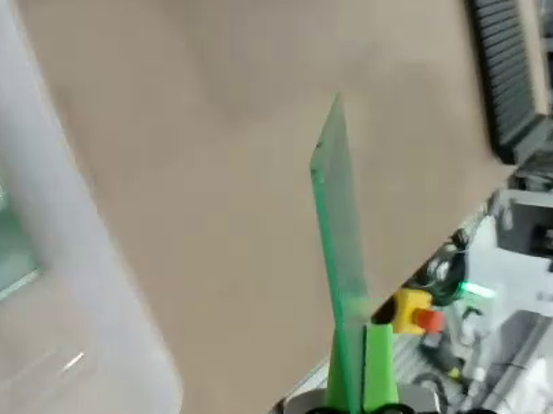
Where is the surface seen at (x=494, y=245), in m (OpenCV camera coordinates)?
(0.483, 0.084, 1.024)

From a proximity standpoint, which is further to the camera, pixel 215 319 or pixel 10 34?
pixel 215 319

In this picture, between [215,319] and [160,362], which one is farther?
[215,319]

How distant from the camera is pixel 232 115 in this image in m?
0.43

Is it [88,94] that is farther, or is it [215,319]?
[215,319]

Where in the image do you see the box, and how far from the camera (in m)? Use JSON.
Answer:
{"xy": [85, 364], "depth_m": 0.359}

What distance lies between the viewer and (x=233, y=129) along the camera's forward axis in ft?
1.41

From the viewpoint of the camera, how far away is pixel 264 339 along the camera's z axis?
48.0cm

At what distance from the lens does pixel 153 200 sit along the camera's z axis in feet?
1.27

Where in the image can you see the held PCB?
[340, 243]

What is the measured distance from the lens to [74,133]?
338mm

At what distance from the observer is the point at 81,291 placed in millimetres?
353

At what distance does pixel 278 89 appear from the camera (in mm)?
458

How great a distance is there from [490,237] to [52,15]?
96.8 cm

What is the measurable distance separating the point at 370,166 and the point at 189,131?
0.24 metres

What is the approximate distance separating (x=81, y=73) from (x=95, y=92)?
1.8cm

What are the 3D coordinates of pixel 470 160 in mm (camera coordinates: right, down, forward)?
(294, -72, 714)

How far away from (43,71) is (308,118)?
260 millimetres

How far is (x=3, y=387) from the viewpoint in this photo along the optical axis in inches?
12.39
